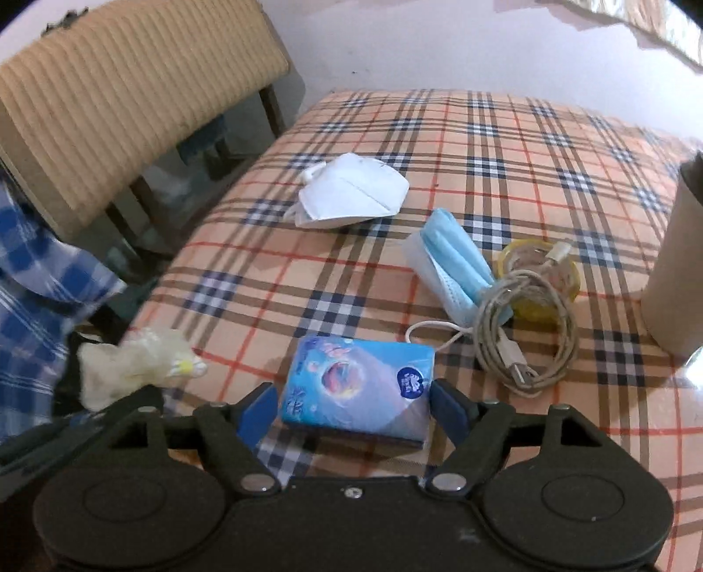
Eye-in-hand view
Q: Less than 4 inches between the lens and the spot at [608, 354]?
Options: No | Yes
A: No
Q: how far away is the spot at [259, 349] from the camera in this shot
Options: 12.4 inches | 8.1 inches
A: 8.1 inches
Q: How far away from the viewer does the spot at [118, 262] sit?
Options: 18.9 inches | 157.6 inches | 38.3 inches | 77.7 inches
A: 38.3 inches
Q: Is the spot at [366, 304] at less than 4 inches from the camera?
Options: Yes | No
A: No
Q: How much further from the lens than the spot at [240, 337] is the spot at [175, 121]?
Options: 23.1 inches | 12.8 inches
A: 12.8 inches
Q: From where this photo was taken, how far away is the spot at [344, 204]?
Options: 23.2 inches | 14.1 inches | 8.6 inches
A: 8.6 inches
Q: The spot at [175, 121] is how far from the spot at [344, 204]?
Options: 13.4 inches | 23.2 inches
A: 23.2 inches
Q: Measure the straight-line distance from the spot at [259, 349] to the spot at [118, 262].
Options: 72.7 inches | 119.3 inches | 44.3 inches | 195.9 inches
A: 44.3 inches
